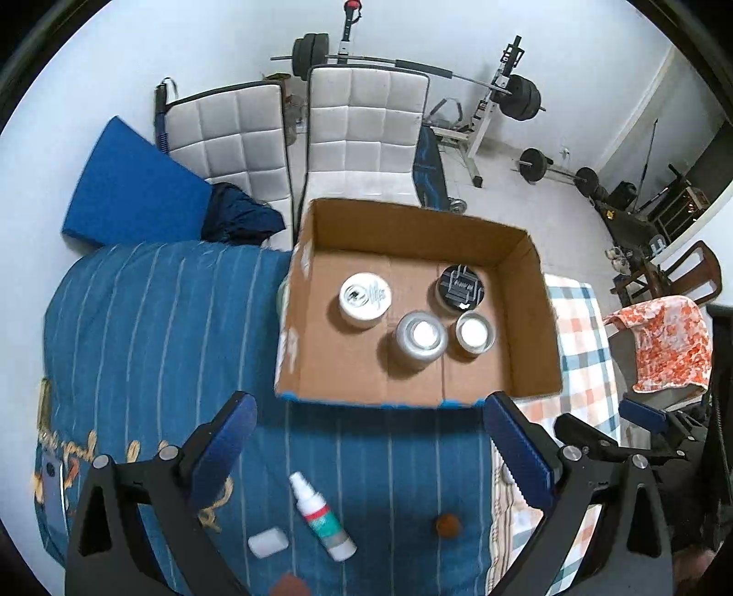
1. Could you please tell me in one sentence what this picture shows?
A gripper's camera looks down on a table covered with blue striped cloth, with an open cardboard box of round containers on it and gym equipment in the background.
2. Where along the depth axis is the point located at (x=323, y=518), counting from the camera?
26.8 cm
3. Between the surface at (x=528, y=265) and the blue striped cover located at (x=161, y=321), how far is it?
56.7 cm
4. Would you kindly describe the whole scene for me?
A table with a blue striped cloth and a checked cloth holds an open cardboard box, a white bottle and a few small items, with dark gripper fingers in the foreground. Two white padded chairs stand behind the table. Further back in the white-walled room there are barbells on the floor and on a rack, and a wooden chair is off to the right.
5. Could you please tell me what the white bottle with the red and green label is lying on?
It is lying on the blue striped cloth.
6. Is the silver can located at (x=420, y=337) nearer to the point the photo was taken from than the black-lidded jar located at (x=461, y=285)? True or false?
True
